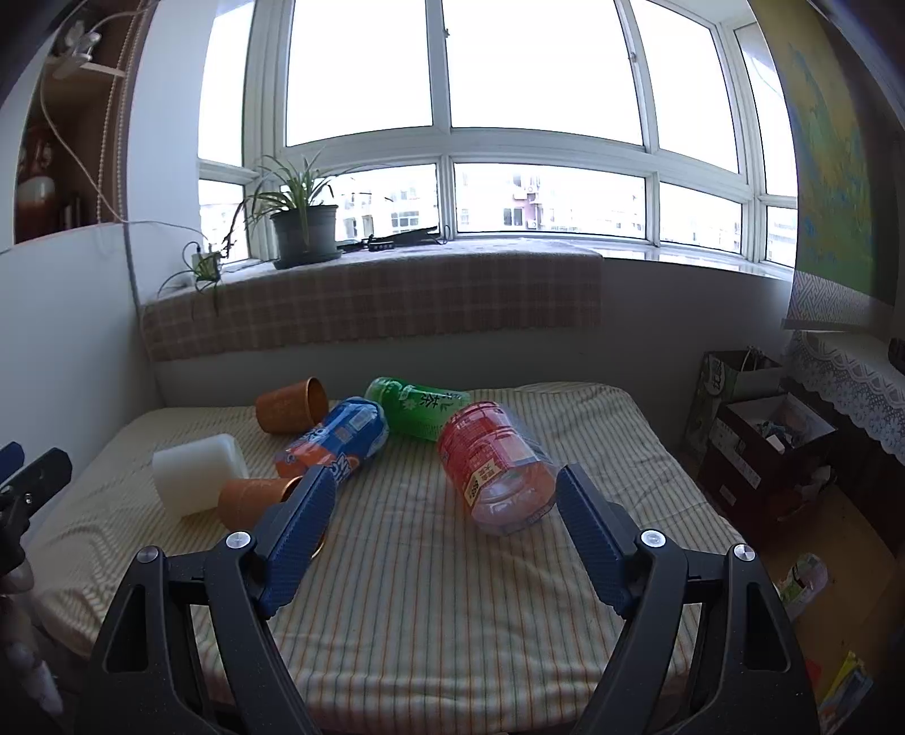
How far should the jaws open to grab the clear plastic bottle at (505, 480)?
69mm

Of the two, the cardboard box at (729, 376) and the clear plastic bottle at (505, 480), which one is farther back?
the cardboard box

